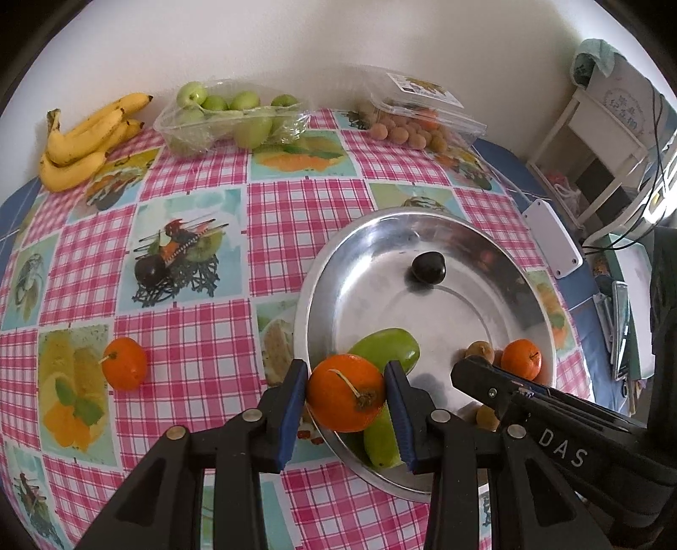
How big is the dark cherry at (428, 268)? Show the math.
Real size ≈ 2.7 cm
Edge pixels: (428, 251), (428, 284)
Apparent size = 284 - 251 = 33 px
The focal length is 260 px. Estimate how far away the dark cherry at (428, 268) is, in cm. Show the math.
Depth = focal length * real size / apparent size = 260 * 2.7 / 33 = 21.3 cm
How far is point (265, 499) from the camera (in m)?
0.12
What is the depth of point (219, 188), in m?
0.22
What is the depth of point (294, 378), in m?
0.10
